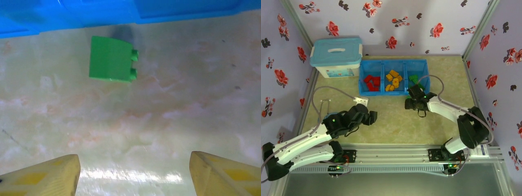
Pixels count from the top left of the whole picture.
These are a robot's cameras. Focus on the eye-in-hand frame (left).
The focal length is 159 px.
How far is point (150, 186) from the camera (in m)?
0.15
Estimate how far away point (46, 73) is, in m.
0.16
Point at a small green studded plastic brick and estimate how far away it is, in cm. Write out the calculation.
Pixel: (111, 59)
Opposite edges: (112, 79), (115, 39)
Size in pixels = sqrt((115 - 112)^2 + (79 - 39)^2) = 40 px
Physical size ≈ 3.1 cm
Distance = focal length * physical size / size in pixels = 159 * 3.1 / 40 = 12.3 cm
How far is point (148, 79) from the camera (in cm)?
14.5
